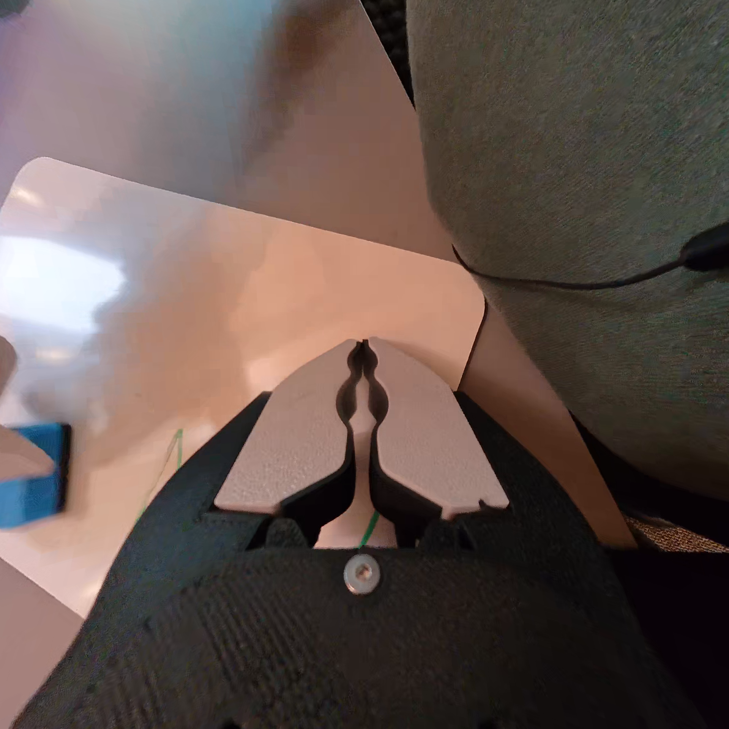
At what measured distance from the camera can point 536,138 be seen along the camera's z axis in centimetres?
9.3

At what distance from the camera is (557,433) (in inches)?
5.06

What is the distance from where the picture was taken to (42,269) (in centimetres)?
19.6

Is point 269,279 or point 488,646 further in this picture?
point 269,279

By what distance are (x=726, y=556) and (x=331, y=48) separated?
298 millimetres

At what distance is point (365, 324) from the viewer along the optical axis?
151 mm

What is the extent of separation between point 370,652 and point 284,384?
7.1cm

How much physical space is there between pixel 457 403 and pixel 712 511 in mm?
105

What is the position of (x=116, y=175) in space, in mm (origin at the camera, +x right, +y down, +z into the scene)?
(-158, -120, 194)

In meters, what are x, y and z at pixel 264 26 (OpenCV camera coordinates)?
(-0.062, -0.208, 0.188)

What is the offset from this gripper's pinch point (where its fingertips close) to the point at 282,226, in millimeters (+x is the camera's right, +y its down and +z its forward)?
(-44, -66, 22)

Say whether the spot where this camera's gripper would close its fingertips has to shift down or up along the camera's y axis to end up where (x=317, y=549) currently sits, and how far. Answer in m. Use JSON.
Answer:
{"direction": "down", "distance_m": 0.041}

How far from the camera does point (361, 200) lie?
0.161 meters

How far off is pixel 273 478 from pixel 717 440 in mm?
121

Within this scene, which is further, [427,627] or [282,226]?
[282,226]

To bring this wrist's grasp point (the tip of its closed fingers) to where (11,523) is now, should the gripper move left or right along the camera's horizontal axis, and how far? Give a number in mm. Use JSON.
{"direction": "left", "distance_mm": 171}

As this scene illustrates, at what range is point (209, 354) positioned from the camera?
0.165m

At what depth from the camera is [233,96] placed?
0.608 feet

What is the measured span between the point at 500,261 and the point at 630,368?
0.057 m

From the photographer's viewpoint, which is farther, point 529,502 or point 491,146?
point 491,146

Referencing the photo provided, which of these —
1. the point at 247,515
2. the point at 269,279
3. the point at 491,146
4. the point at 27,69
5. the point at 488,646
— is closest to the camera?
the point at 488,646

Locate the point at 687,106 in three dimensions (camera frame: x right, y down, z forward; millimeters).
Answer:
(69, -55, 65)

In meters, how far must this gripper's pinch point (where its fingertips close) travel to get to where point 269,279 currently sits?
0.066

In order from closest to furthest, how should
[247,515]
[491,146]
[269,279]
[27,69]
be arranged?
[247,515] → [491,146] → [269,279] → [27,69]

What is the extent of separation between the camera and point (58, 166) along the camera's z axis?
20.6 centimetres

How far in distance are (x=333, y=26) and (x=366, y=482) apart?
0.255 metres

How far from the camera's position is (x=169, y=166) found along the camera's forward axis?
187 mm
